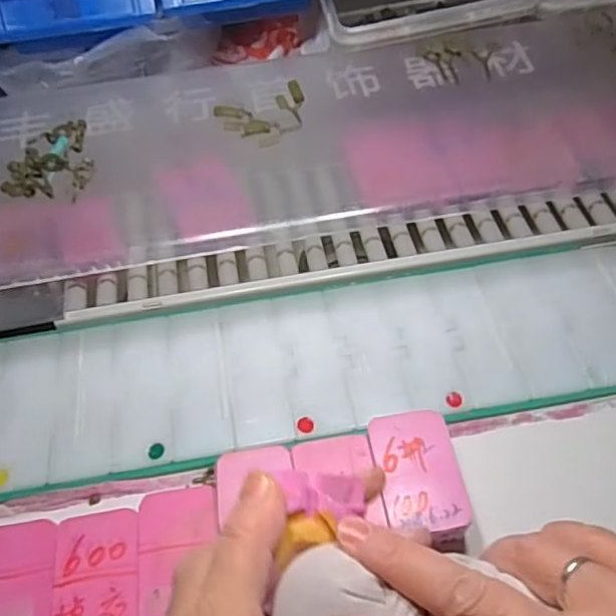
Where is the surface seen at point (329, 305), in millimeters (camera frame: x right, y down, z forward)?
(16, -2, 443)

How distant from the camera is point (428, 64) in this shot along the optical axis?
1.476 ft

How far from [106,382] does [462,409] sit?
0.767 ft

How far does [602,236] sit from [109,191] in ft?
1.289

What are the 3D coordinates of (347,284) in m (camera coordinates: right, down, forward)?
(0.029, -0.017, 0.456)

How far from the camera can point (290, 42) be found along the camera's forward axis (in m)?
0.534

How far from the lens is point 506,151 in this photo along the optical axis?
0.521 meters

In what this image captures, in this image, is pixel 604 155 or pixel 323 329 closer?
pixel 323 329

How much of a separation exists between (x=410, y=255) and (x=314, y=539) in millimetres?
283

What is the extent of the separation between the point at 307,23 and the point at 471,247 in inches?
9.81

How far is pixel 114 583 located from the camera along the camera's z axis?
1.065 ft

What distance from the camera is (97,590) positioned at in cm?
32.3

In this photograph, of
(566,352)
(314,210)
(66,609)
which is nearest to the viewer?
(66,609)

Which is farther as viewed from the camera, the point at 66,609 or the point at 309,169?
the point at 309,169

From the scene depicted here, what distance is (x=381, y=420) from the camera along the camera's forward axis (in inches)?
14.26

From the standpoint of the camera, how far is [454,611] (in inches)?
7.83

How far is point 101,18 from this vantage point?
0.443 m

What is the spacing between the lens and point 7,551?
0.339 meters

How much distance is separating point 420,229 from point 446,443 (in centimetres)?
20.3

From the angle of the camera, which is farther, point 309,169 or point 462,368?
point 309,169

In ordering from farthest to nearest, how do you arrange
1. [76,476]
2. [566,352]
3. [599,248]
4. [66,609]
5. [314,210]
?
1. [314,210]
2. [599,248]
3. [566,352]
4. [76,476]
5. [66,609]

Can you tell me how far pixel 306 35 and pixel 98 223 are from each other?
0.808 feet

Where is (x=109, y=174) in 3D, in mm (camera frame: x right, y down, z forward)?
(-163, -110, 505)
